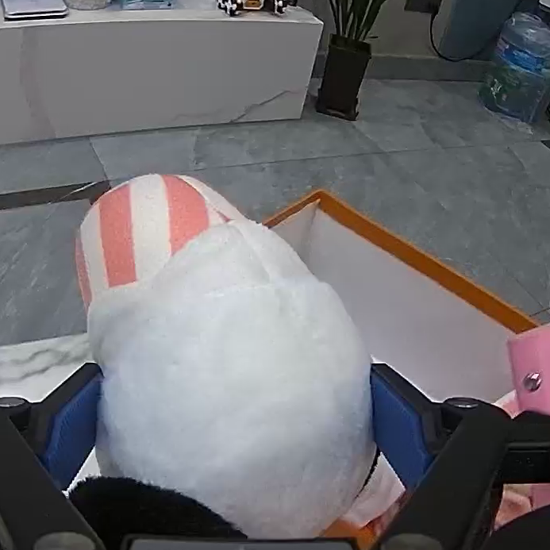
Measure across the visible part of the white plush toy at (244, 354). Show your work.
Physical size ≈ 5.8 cm
Edges: (102, 369), (362, 342)
Size in the image = √((362 − 102)² + (369 − 342)²) = 261 px
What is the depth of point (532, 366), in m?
0.19
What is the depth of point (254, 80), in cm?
155.8
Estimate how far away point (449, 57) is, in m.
2.21
